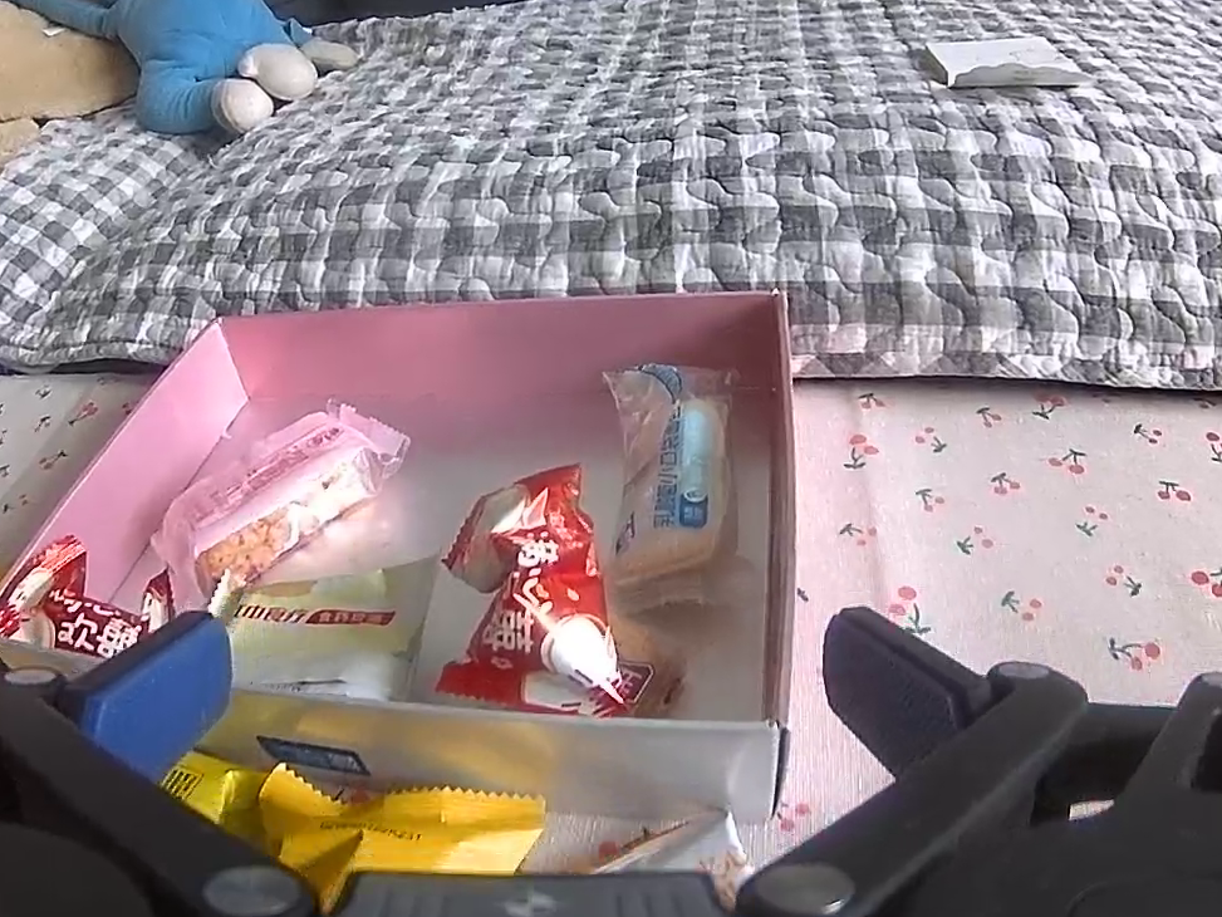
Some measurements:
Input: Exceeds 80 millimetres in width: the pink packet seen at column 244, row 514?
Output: No
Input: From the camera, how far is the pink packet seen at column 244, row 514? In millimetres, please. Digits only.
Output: 325
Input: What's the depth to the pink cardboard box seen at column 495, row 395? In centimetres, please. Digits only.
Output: 40.2
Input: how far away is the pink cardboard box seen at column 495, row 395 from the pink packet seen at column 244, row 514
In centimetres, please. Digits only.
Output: 12.5
